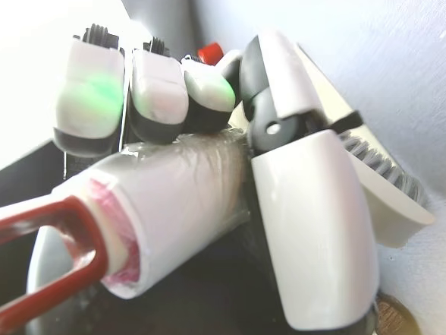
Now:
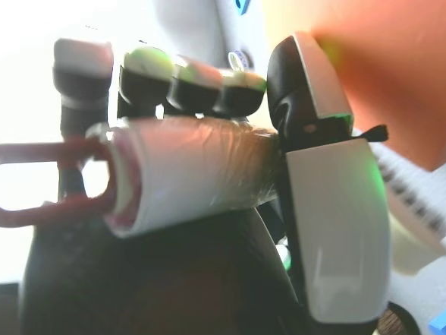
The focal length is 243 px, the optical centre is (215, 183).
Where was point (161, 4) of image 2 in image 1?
out of view
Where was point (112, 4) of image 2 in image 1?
out of view
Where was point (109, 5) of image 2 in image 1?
out of view
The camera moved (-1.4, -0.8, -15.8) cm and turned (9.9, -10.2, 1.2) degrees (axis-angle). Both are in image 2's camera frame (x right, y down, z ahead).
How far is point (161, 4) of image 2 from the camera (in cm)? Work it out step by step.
In image 1: out of view, so can't triangulate
Depth by eye ≈ 43.5 cm
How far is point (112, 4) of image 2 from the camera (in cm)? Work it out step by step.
In image 1: out of view, so can't triangulate
Depth by eye ≈ 41.2 cm
